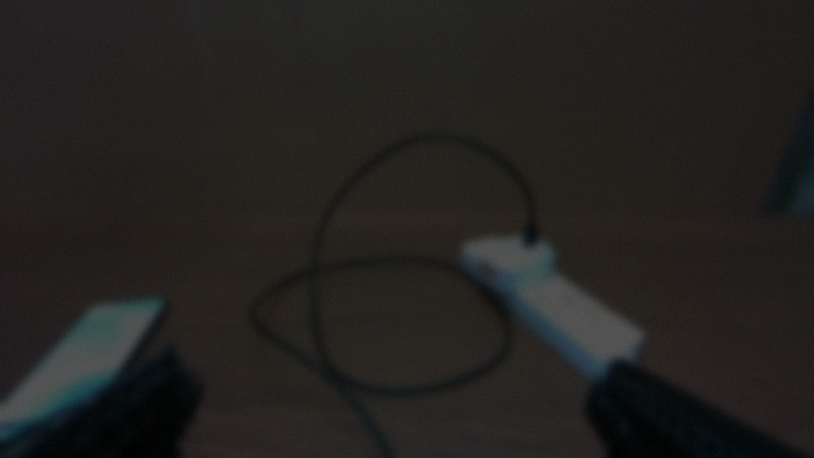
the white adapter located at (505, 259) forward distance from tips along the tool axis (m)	0.27
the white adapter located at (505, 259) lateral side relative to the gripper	right
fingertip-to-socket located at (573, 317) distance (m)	0.30
